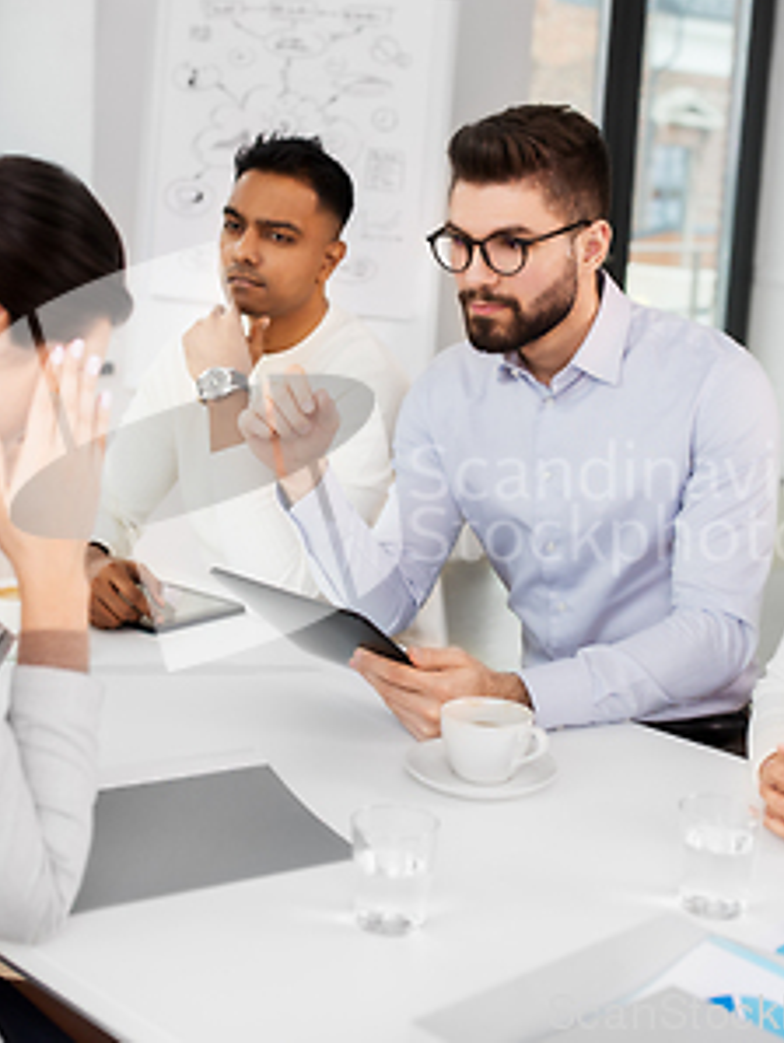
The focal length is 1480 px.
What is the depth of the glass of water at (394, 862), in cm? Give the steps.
Edge pixels: (394, 805), (394, 935)
Real span ≈ 10.0 cm
Apparent span = 935 − 805 = 130 px
Depth = focal length × real span ÷ apparent span = 1480 × 10.0 ÷ 130 = 113.8 cm
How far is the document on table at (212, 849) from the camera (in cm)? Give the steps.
Edge pixels: (73, 905), (351, 848)
Real span ≈ 24.8 cm
Apparent span = √((351 − 73)² + (905 − 848)²) = 284 px
Depth = focal length × real span ÷ apparent span = 1480 × 24.8 ÷ 284 = 129.2 cm
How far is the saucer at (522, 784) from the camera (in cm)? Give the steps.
Edge pixels: (404, 766), (552, 781)
Real span ≈ 14.5 cm
Apparent span = √((552 − 404)² + (781 − 766)²) = 149 px
Depth = focal length × real span ÷ apparent span = 1480 × 14.5 ÷ 149 = 144.0 cm
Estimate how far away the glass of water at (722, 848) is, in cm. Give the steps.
Edge pixels: (717, 793), (717, 920)
Real span ≈ 10.2 cm
Apparent span = 920 − 793 = 127 px
Depth = focal length × real span ÷ apparent span = 1480 × 10.2 ÷ 127 = 118.9 cm
